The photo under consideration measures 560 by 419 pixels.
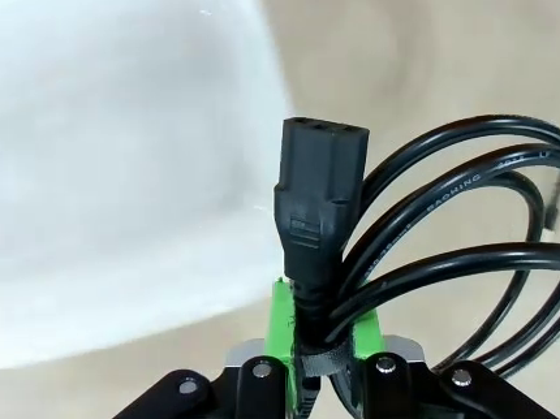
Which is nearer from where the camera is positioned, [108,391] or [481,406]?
[481,406]

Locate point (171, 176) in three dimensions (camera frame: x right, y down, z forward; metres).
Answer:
(-0.082, -0.024, 0.350)

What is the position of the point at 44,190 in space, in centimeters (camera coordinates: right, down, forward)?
(-18.8, -1.3, 34.6)

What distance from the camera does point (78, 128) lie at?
1.111ft

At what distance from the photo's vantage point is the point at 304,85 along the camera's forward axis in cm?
35.3

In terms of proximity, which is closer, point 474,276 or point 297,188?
point 297,188

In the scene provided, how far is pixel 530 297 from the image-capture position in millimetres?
403

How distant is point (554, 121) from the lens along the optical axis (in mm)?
373

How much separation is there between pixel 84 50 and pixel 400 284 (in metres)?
0.297

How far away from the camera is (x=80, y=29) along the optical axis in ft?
0.988

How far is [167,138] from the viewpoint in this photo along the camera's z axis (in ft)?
1.131

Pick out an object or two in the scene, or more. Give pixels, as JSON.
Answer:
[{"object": "clear bin", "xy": [68, 130]}]

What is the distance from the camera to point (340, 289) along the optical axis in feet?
0.445

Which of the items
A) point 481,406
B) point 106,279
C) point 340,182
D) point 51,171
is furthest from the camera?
point 106,279

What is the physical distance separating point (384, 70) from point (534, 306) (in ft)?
0.874

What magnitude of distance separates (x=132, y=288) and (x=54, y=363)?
0.116m

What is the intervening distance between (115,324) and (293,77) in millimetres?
218

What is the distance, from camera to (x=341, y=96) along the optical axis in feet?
1.170
